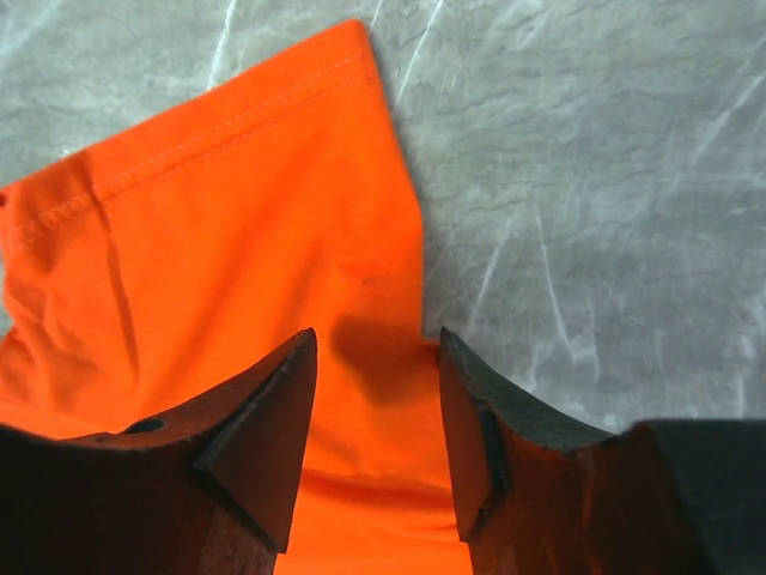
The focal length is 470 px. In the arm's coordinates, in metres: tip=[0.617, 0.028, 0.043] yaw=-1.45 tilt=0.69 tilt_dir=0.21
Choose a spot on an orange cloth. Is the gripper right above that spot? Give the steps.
Orange cloth: at (245, 218)
Spot straight below the gripper: (381, 327)
Gap right in the picture ≈ -0.048 m
Gap up in the picture ≈ 0.039 m
Picture right, in the arm's axes = (cos(yaw), sin(yaw)) = (cos(-1.45), sin(-1.45)) = (0.121, -0.993)
Picture up, in the arm's axes = (-sin(yaw), cos(yaw)) = (0.993, 0.121)
Move = gap right × picture right + gap up × picture up = -0.048 × (0.121, -0.993) + 0.039 × (0.993, 0.121) = (0.033, 0.052) m
New position = tip + move = (0.617, 0.028) + (0.033, 0.052) = (0.650, 0.080) m
Distance to move = √(0.033² + 0.052²) = 0.062 m
Lined up (within 0.02 m)? 0.062 ≥ 0.02, so no
